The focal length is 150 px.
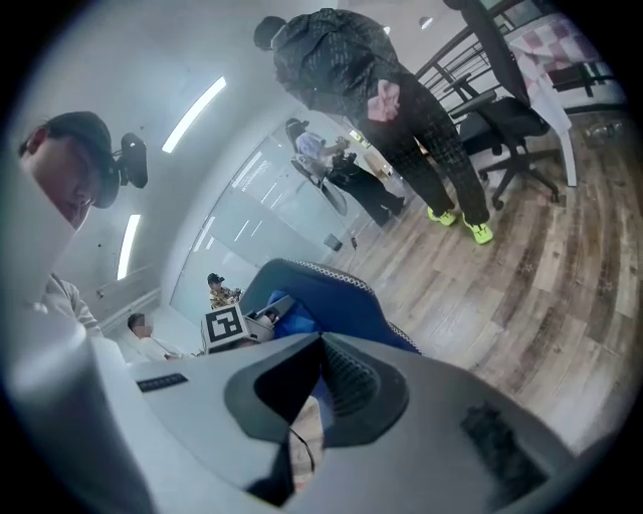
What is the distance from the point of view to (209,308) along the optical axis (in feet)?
9.018

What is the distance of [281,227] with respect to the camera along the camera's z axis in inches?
105.30

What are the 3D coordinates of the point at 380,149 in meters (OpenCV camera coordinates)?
(0.280, -0.551, 0.640)

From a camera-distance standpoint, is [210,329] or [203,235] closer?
[210,329]

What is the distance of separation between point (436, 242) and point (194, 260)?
3.784 meters

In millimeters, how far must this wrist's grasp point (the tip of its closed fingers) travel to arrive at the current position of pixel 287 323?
199

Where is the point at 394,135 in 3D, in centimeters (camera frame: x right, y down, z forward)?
(30.5, -54.1, 52.1)

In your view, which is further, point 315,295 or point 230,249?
point 230,249

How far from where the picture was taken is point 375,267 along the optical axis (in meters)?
1.417

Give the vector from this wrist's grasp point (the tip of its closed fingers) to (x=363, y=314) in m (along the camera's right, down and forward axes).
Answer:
(0.090, 0.068, 0.201)

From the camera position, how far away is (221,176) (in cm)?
229.8

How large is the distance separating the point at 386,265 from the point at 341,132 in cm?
278.4

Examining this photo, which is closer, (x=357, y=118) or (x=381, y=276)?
(x=357, y=118)

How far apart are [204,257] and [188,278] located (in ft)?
2.196

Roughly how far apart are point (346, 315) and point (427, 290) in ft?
2.503

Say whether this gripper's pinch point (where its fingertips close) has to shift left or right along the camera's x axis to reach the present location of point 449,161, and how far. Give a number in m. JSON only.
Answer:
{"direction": "right", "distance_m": 0.571}

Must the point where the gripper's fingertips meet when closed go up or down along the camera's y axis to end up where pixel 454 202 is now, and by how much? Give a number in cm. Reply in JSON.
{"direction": "up", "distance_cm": 50.1}

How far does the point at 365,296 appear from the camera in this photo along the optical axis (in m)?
0.282

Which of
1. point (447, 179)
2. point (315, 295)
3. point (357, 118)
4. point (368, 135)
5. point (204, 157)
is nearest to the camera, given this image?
point (315, 295)

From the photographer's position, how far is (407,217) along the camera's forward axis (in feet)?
4.722

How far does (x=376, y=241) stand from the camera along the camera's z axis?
171.4 centimetres

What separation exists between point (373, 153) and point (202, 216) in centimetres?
303.9

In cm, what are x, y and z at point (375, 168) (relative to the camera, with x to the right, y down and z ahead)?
(56.5, -100.8, 149.8)

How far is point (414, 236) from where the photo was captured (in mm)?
1189

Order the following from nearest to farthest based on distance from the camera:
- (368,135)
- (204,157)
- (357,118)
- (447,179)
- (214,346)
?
(214,346) → (357,118) → (368,135) → (447,179) → (204,157)

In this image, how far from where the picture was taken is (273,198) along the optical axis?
2.552m

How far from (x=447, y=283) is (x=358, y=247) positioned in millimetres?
1382
